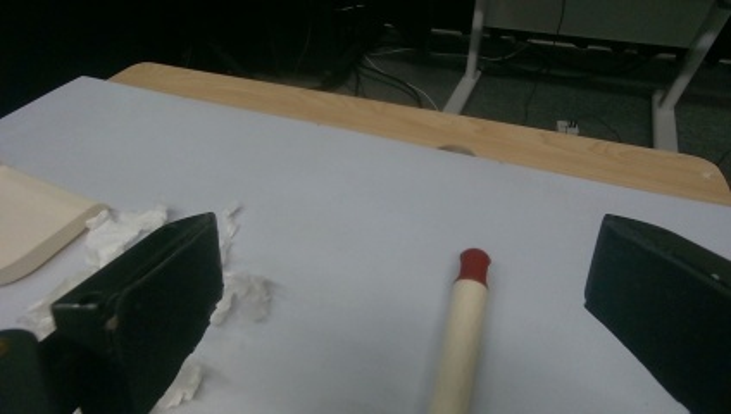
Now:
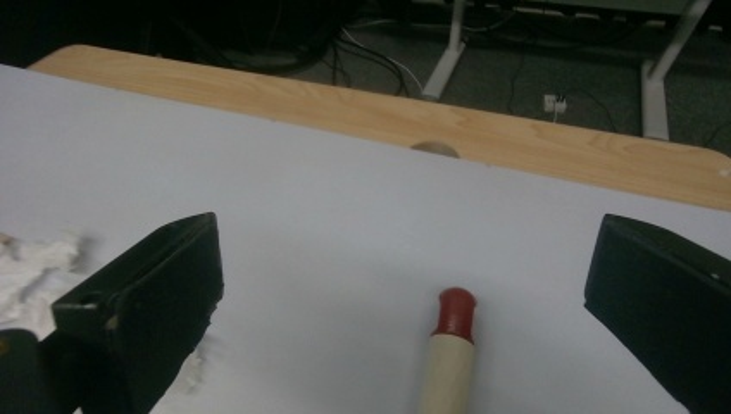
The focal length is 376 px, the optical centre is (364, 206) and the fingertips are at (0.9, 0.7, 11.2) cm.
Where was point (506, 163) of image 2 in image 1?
[516, 163]
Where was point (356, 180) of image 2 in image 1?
[389, 171]
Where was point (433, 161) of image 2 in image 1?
[454, 158]
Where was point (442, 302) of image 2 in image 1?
[462, 259]
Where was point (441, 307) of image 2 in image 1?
[461, 263]
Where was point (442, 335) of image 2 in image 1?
[463, 281]
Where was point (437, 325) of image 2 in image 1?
[458, 275]
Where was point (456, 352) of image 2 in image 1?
[474, 293]
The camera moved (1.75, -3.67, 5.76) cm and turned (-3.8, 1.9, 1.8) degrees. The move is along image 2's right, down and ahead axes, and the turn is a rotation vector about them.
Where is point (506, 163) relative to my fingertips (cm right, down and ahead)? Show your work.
Same point in image 1: (516, 163)
Lens distortion: small
Corrected for the turn = (516, 163) rotated by (3.8, -1.9, -1.8) degrees = (501, 134)
Parallax in y = 134 − 163 = -29 px
Pixels from centre = 134 − 206 = -72 px
Depth = (focal length × move down − pixels from centre × move ahead) / parallax = (376 × (-3.67) − (-72) × 5.76) / (-29) = (-1379.92 − (-414.72)) / (-29) = -965.2 / (-29) = 33.3 cm
Right of the camera = (x − centre x) × depth / focal length = (506 − 364) × 33.3 / 376 = 12.6 cm
Down from the camera = (y − centre y) × depth / focal length = (163 − 206) × 33.3 / 376 = -3.8 cm
Offset = (right, down, depth) − fingertips = (12.6, -3.8, 33.3) − (0.9, 0.7, 11.2) = (11.7, -4.5, 22.1) cm
Would closing now pinch that exact spot? no
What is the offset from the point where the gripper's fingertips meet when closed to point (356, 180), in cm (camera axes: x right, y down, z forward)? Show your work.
Same point in image 1: (389, 171)
Lens distortion: small
Corrected for the turn = (389, 171) rotated by (3.8, -1.9, -1.8) degrees = (375, 145)
Parallax in y = 145 − 180 = -35 px
Pixels from centre = 145 − 206 = -61 px
Depth = (focal length × move down − pixels from centre × move ahead) / parallax = (376 × (-3.67) − (-61) × 5.76) / (-35) = (-1379.92 − (-351.36)) / (-35) = -1028.56 / (-35) = 29.4 cm
Right of the camera = (x − centre x) × depth / focal length = (356 − 364) × 29.4 / 376 = -0.6 cm
Down from the camera = (y − centre y) × depth / focal length = (180 − 206) × 29.4 / 376 = -2.0 cm
Offset = (right, down, depth) − fingertips = (-0.6, -2.0, 29.4) − (0.9, 0.7, 11.2) = (-1.5, -2.7, 18.2) cm
Would closing now pinch that exact spot? no
